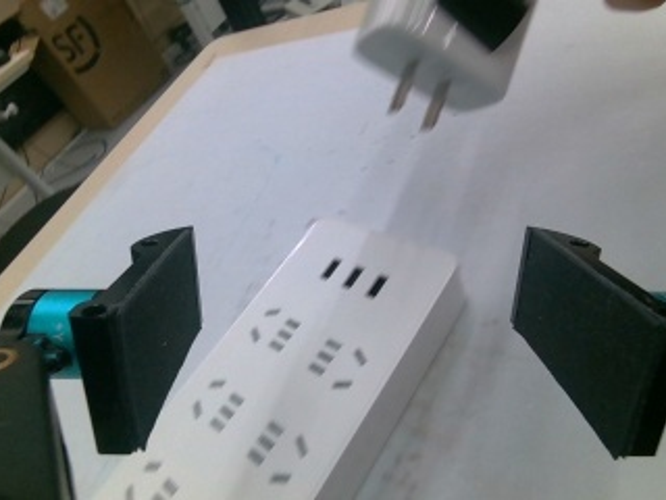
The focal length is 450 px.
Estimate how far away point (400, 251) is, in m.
0.22
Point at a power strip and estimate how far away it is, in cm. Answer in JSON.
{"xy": [275, 426], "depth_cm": 18.3}
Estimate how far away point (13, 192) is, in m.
2.10
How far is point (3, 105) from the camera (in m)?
1.56
